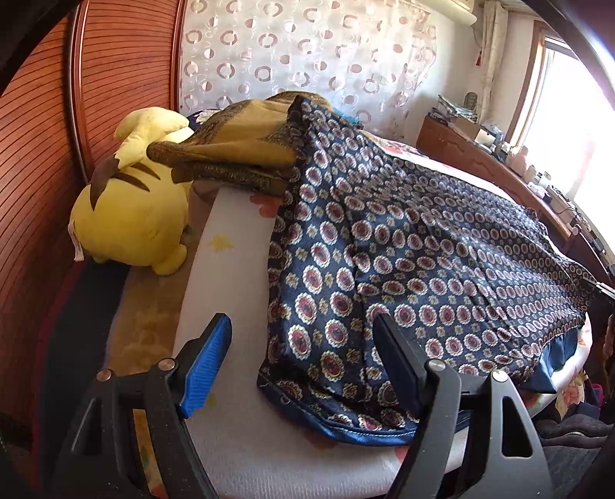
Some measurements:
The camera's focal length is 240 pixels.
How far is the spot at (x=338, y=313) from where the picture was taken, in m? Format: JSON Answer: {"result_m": 0.126}
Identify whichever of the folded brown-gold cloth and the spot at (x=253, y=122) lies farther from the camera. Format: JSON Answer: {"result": "spot at (x=253, y=122)"}
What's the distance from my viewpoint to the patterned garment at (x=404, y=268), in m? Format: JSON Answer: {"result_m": 0.157}
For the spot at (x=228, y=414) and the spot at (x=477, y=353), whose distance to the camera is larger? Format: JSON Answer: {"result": "spot at (x=477, y=353)"}
